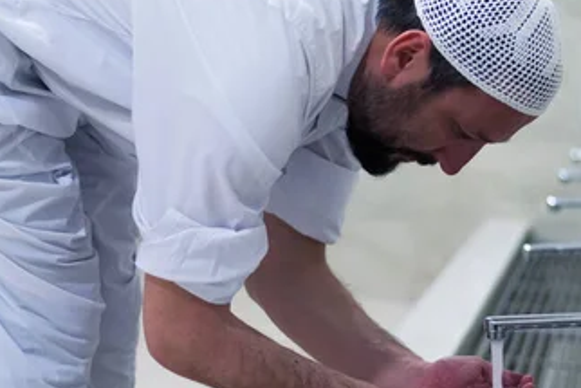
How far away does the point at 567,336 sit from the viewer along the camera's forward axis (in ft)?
8.05

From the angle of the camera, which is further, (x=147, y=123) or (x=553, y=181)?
(x=553, y=181)

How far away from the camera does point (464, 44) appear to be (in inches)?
53.5

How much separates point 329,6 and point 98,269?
525mm

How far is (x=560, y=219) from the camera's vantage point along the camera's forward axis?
3785mm

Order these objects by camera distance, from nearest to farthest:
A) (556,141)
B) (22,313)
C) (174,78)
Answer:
(174,78) → (22,313) → (556,141)

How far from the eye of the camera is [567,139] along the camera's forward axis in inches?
148

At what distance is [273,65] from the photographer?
1293 millimetres

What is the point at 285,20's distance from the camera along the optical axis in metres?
1.31

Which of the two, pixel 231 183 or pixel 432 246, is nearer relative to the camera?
pixel 231 183

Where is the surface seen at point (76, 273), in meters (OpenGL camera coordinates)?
(-0.27, -0.10, -1.61)

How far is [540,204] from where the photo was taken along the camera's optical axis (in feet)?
12.6

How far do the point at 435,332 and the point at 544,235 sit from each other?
1.52 metres

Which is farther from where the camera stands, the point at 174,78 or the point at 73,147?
the point at 73,147

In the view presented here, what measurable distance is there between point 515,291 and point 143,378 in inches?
40.6

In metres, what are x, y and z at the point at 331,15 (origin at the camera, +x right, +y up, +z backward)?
(0.04, 0.19, -1.35)

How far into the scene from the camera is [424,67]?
4.59 feet

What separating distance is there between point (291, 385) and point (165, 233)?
0.72 feet

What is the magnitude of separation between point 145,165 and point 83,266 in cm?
35

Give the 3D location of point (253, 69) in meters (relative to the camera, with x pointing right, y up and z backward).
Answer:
(-0.04, 0.13, -1.29)

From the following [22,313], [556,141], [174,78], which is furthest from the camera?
[556,141]

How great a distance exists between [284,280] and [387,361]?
0.19 m

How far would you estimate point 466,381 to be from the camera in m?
1.56
